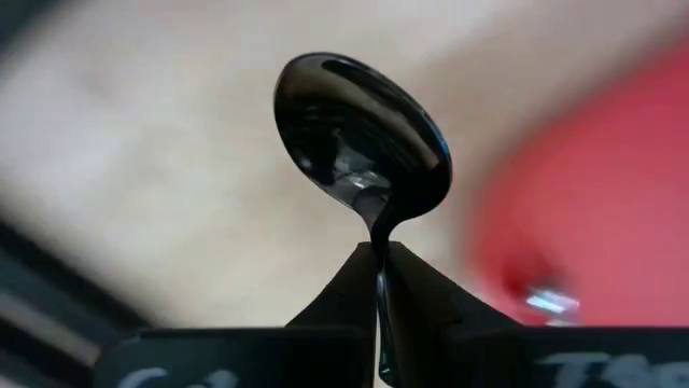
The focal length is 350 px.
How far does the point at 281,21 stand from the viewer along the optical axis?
5.25 inches

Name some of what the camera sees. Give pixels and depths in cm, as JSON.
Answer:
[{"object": "thin dark spoon", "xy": [361, 146], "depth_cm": 9.6}]

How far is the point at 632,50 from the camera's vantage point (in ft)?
0.475

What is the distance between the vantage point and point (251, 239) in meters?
0.179

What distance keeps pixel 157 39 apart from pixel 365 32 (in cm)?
8.0

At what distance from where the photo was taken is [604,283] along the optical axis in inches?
8.09

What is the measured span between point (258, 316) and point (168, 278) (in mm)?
54

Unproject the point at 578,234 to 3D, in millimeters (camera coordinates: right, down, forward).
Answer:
(125, 20, 187)

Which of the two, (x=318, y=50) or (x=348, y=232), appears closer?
(x=318, y=50)

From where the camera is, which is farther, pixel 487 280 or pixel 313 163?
pixel 487 280

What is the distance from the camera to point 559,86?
0.150 metres

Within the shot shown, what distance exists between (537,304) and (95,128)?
0.820ft

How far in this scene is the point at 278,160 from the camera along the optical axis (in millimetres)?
159

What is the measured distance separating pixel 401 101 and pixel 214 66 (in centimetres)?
8.8

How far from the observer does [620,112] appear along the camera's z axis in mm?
157

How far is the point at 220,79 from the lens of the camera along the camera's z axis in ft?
0.465

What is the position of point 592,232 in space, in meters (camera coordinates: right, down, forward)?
(0.133, 0.019, 0.187)

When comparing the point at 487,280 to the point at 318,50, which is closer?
the point at 318,50
